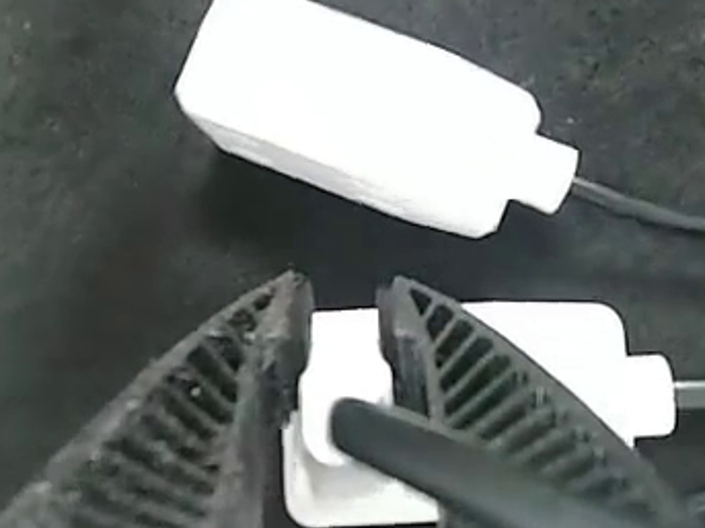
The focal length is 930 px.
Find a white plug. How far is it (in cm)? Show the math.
Location: (356, 107)
Opposite edges: (192, 47), (567, 188)
Apparent size = sqrt((567 - 192)**2 + (188 - 47)**2) = 401 px
Real size ~ 5.5 cm
Depth = focal length * real size / apparent size = 930 * 5.5 / 401 = 12.8 cm
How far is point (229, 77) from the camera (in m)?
0.13
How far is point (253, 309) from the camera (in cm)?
12.2
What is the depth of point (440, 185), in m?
0.12
